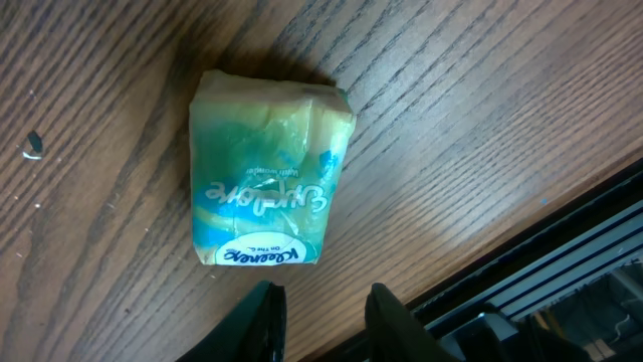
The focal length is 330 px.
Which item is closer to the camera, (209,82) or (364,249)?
(209,82)

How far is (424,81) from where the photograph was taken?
128 millimetres

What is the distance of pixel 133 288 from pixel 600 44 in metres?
0.241

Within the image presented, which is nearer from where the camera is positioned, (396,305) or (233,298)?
(396,305)

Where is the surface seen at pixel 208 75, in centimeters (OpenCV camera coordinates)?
(-3.7, -3.4, 10.6)

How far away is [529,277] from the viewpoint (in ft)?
0.639

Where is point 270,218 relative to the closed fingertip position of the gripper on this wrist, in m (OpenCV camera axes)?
(-0.018, -0.020, 0.023)

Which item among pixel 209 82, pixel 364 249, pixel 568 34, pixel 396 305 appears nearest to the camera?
pixel 396 305

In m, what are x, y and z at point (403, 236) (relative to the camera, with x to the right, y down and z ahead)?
(0.045, 0.031, 0.182)

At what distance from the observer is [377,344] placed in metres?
0.083

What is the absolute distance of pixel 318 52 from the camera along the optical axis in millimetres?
114

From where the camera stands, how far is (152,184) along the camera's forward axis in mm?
134

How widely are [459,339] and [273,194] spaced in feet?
0.578

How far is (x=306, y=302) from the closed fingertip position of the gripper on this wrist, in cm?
11.6

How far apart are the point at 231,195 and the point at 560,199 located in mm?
184

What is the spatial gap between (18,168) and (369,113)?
13.4cm

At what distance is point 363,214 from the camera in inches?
6.53

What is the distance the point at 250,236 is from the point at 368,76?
0.243 ft

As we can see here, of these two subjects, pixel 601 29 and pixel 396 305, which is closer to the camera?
pixel 396 305

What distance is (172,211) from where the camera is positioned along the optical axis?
144 mm

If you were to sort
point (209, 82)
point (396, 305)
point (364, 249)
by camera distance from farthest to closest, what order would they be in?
point (364, 249), point (209, 82), point (396, 305)

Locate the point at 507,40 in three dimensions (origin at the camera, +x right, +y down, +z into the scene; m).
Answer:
(0.071, -0.054, 0.123)

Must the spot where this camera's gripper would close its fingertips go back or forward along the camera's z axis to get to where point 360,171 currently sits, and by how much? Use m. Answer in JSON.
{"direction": "forward", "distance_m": 0.054}

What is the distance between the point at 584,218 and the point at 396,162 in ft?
0.393

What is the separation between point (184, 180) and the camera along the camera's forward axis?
5.34 inches

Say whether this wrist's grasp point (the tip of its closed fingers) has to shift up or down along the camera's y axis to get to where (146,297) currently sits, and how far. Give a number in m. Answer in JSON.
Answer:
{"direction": "down", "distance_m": 0.029}

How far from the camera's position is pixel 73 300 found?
167 millimetres
